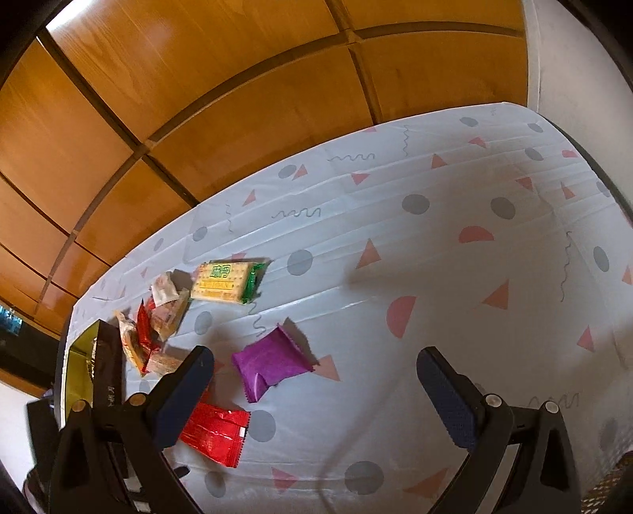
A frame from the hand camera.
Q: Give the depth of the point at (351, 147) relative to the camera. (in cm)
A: approximately 32.1 centimeters
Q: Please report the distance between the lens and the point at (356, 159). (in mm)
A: approximately 302 millimeters
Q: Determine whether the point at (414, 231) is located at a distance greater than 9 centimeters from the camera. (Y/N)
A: Y
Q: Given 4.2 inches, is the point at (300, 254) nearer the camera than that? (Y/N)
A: N
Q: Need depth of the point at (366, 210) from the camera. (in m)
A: approximately 0.255 meters
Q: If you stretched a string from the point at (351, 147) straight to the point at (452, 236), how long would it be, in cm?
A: approximately 20.6 centimeters
